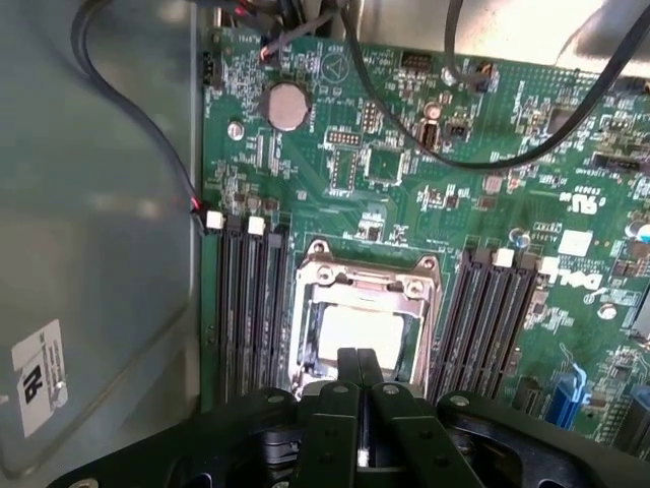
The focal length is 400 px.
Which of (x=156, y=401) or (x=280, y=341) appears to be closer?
(x=156, y=401)

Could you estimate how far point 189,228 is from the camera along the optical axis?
204 mm

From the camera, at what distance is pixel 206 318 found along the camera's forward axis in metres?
0.233

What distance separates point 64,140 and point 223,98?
0.308ft

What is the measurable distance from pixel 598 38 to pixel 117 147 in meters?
0.205

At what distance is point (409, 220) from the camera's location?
0.199 meters

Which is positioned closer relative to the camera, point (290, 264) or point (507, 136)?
point (507, 136)

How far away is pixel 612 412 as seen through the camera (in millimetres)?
223

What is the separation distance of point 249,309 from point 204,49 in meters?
0.132

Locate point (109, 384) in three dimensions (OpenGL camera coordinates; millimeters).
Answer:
(-83, -52, -152)

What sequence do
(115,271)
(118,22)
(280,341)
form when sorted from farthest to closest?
1. (280,341)
2. (115,271)
3. (118,22)

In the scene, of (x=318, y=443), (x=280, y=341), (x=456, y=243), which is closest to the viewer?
(x=318, y=443)

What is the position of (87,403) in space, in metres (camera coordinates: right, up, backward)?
(-0.083, -0.054, -0.139)

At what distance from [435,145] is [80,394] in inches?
6.60

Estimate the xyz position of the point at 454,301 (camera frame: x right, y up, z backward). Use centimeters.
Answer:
(6.8, -2.8, -20.8)

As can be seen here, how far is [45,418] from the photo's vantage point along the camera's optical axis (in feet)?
0.389

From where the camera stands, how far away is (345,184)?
19.7cm

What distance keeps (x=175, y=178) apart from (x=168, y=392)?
0.116m

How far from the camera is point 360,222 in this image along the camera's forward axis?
0.202 metres

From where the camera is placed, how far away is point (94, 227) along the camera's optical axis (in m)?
0.129

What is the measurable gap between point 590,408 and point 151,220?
251 mm

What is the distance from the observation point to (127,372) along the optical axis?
165 mm

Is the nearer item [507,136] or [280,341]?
[507,136]
